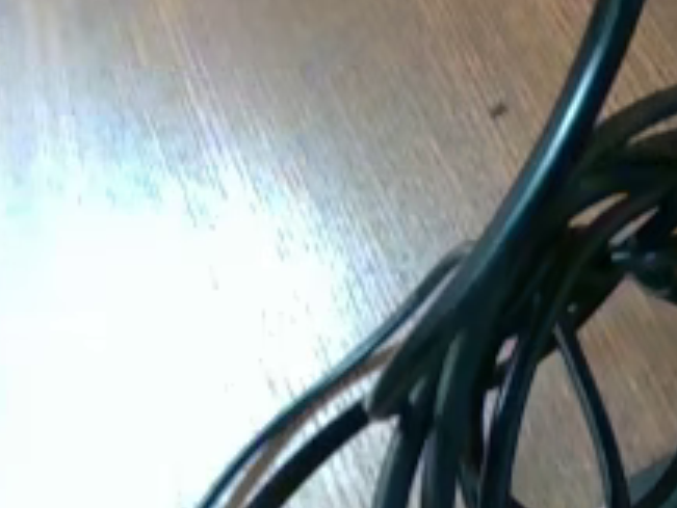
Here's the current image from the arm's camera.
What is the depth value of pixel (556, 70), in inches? 10.1
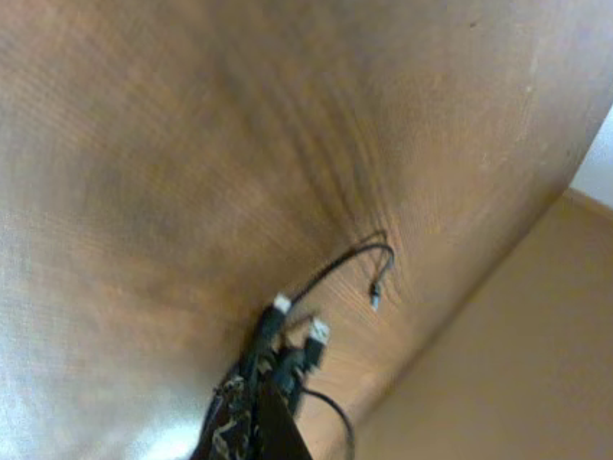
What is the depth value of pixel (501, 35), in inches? 9.8
